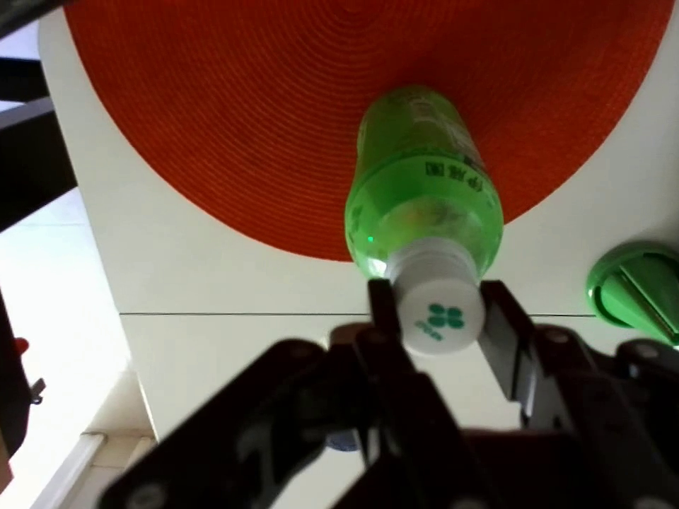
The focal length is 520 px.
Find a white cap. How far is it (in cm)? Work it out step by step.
Pixel: (431, 271)
Edges: (422, 238), (451, 352)
Size in the image = sqrt((451 - 422)**2 + (352 - 238)**2) = 118 px
Physical size ~ 4.1 cm
Depth = focal length * physical size / size in the image = 520 * 4.1 / 118 = 18.1 cm
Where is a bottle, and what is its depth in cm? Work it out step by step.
Pixel: (421, 206)
Edges: (351, 253), (495, 190)
Size in the image = sqrt((495 - 351)**2 + (253 - 190)**2) = 157 px
Physical size ~ 6.5 cm
Depth = focal length * physical size / size in the image = 520 * 6.5 / 157 = 21.5 cm
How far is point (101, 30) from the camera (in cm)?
33.4
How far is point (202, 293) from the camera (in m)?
0.43
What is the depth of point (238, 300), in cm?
42.8
